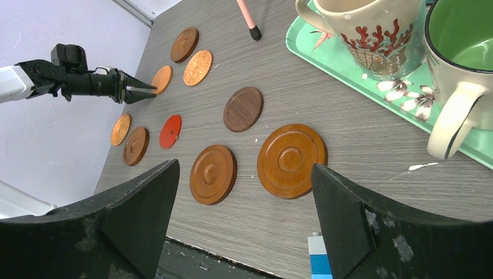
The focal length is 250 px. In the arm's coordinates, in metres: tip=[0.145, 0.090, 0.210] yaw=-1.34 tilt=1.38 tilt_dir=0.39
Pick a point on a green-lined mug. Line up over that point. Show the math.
Green-lined mug: at (459, 18)
Where the gripper would land: (353, 213)
Offset right in the picture ~ 0.142 m
Offset up in the picture ~ 0.147 m
Picture right, in the arm's axes = (cos(yaw), sin(yaw)) = (cos(-1.34), sin(-1.34)) = (0.229, -0.973)
Picture up, in the arm's axes = (-sin(yaw), cos(yaw)) = (0.973, 0.229)
Move = offset right * picture right + offset up * picture up = 0.142 * (0.229, -0.973) + 0.147 * (0.973, 0.229) = (0.176, -0.105) m
Target = tip + move = (0.145, 0.090) + (0.176, -0.105) = (0.321, -0.015) m
Distance to move = sqrt(0.176**2 + (-0.105)**2) = 0.205 m
Lined up before the move (within 0.02 m)? 0.205 >= 0.02, so no
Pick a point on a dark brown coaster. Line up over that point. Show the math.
Dark brown coaster: at (243, 107)
Where the gripper would land: (353, 213)
Offset right in the picture ~ -0.160 m
Offset up in the picture ~ 0.204 m
Picture right, in the arm's axes = (cos(yaw), sin(yaw)) = (cos(-1.34), sin(-1.34)) = (0.229, -0.973)
Picture up, in the arm's axes = (-sin(yaw), cos(yaw)) = (0.973, 0.229)
Move = offset right * picture right + offset up * picture up = -0.160 * (0.229, -0.973) + 0.204 * (0.973, 0.229) = (0.162, 0.202) m
Target = tip + move = (0.145, 0.090) + (0.162, 0.202) = (0.307, 0.292) m
Distance to move = sqrt(0.162**2 + 0.202**2) = 0.259 m
Lined up before the move (within 0.02 m)? 0.259 >= 0.02, so no
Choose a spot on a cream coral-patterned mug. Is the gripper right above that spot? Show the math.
Cream coral-patterned mug: at (379, 25)
Where the gripper would land: (353, 213)
Offset right in the picture ~ 0.084 m
Offset up in the picture ~ 0.143 m
Picture right, in the arm's axes = (cos(yaw), sin(yaw)) = (cos(-1.34), sin(-1.34)) = (0.229, -0.973)
Picture up, in the arm's axes = (-sin(yaw), cos(yaw)) = (0.973, 0.229)
Move = offset right * picture right + offset up * picture up = 0.084 * (0.229, -0.973) + 0.143 * (0.973, 0.229) = (0.158, -0.049) m
Target = tip + move = (0.145, 0.090) + (0.158, -0.049) = (0.303, 0.041) m
Distance to move = sqrt(0.158**2 + (-0.049)**2) = 0.165 m
Lined up (within 0.02 m)? 0.165 >= 0.02, so no
